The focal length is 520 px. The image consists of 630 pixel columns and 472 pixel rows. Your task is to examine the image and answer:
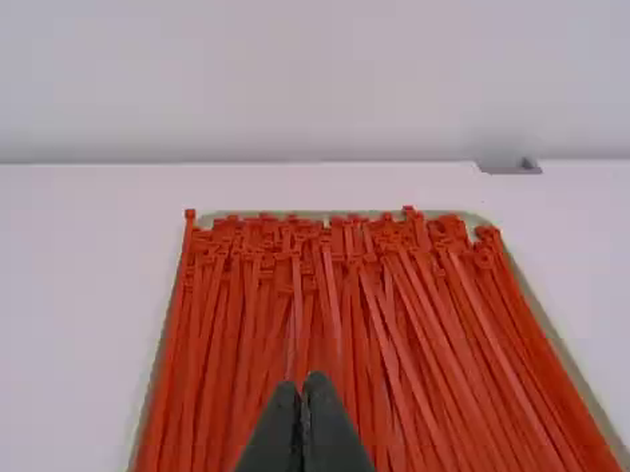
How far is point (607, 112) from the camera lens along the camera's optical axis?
0.580 metres

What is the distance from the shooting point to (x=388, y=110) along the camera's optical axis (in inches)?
22.05

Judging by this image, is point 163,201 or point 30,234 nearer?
point 30,234

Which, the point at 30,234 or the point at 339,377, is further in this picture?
the point at 30,234

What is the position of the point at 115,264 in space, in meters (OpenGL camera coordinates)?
(-0.157, -0.022, -0.406)

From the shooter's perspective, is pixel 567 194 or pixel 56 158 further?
pixel 56 158

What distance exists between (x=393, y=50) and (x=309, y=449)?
20.09 inches

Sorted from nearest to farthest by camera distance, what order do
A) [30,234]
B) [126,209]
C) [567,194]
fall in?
[30,234], [126,209], [567,194]

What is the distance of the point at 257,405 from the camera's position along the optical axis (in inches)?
11.64

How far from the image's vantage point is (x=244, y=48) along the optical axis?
1.685 ft

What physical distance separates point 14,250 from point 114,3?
0.249 m

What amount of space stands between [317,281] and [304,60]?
0.258 metres

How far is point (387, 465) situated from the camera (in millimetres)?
269

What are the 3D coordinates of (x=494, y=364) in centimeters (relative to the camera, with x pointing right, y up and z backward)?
(11.0, -7.9, -32.8)

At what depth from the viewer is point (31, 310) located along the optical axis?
36.2 cm

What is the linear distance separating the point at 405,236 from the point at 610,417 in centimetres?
18.6

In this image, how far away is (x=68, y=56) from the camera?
0.504 metres

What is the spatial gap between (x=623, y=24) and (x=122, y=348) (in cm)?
55.7

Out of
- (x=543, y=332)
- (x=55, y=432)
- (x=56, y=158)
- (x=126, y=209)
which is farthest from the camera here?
(x=56, y=158)

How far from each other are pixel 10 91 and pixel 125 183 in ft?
0.519

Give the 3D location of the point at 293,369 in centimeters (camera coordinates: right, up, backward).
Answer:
(-1.3, -8.0, -31.8)

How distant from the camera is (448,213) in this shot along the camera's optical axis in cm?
46.7

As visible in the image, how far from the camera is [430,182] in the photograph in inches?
21.09
